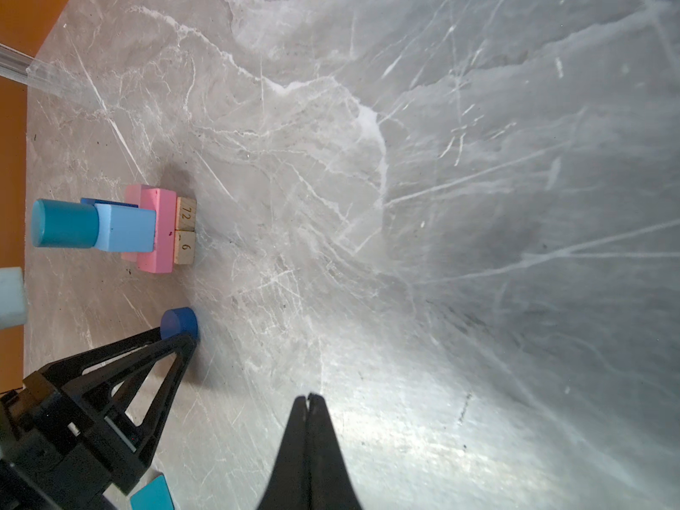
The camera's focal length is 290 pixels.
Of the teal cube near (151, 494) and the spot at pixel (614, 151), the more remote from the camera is the teal cube near (151, 494).
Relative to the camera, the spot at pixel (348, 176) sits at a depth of 16 centimeters.
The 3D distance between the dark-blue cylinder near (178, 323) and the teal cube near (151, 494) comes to 15 centimeters.
